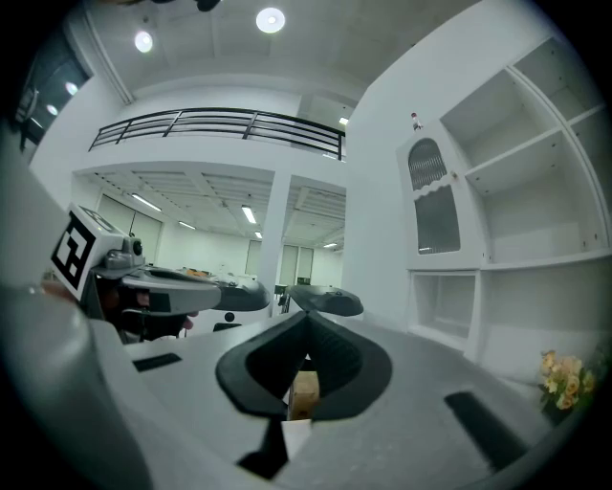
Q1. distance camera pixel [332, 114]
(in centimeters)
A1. 315.9 cm.

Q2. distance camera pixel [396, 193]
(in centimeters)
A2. 101.4 cm.

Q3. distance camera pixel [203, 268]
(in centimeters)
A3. 554.8 cm.

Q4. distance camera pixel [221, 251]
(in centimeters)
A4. 584.9 cm.

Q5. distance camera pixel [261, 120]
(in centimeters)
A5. 202.9 cm.

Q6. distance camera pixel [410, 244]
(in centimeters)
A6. 55.7 cm.

